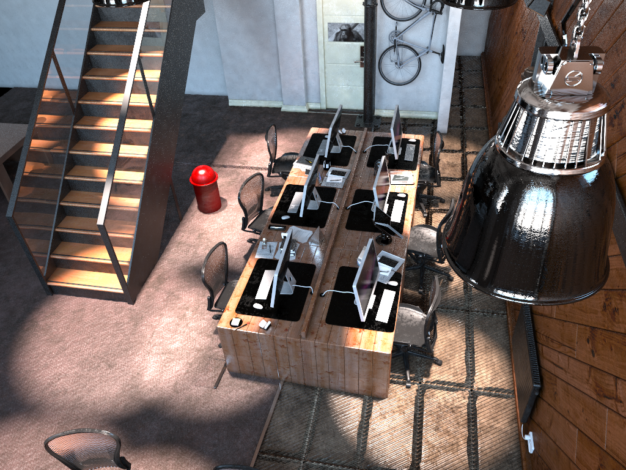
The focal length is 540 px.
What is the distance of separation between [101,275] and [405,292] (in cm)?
384

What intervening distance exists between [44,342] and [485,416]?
4976 mm

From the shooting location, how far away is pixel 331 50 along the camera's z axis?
9.76m

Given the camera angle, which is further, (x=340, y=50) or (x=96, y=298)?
(x=340, y=50)

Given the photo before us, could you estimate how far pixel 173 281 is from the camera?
703cm

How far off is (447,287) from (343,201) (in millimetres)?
1680

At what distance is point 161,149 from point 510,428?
17.4ft

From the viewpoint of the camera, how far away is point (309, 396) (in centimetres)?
562

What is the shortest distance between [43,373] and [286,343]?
9.32 feet

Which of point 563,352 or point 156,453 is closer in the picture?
point 563,352

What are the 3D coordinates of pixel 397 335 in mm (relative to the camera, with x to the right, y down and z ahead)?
(872, 1035, 5580)

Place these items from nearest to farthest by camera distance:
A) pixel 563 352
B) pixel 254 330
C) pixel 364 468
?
pixel 563 352, pixel 364 468, pixel 254 330

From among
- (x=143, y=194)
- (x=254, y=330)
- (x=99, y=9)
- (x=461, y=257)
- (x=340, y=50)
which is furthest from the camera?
(x=340, y=50)

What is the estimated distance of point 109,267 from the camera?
6.81 metres

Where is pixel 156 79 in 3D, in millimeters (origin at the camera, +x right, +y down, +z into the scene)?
(-1989, -1973, 6902)

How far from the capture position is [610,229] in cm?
133

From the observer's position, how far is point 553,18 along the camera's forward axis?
5508mm

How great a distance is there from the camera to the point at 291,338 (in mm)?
5276

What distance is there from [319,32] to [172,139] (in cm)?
371

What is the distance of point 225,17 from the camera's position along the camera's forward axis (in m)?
9.75

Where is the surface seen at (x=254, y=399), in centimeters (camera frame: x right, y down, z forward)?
(-61, 170, 561)

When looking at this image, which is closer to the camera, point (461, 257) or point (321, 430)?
point (461, 257)

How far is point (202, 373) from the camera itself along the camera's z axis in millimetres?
5880
